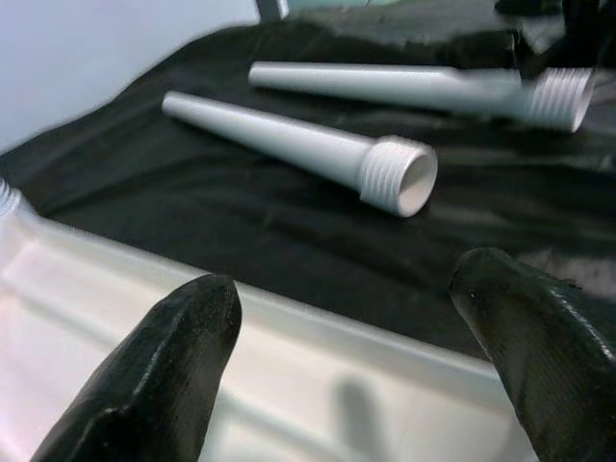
For the surface at (584, 145) and the surface at (44, 370), whose distance to the camera is larger?
=> I think the surface at (584, 145).
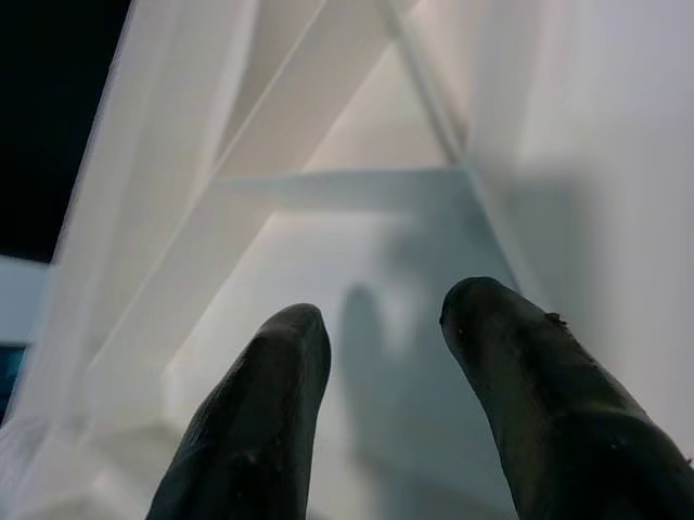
For the surface at (371, 304) and the surface at (258, 439), whose distance to the camera is larger?
=> I think the surface at (371, 304).
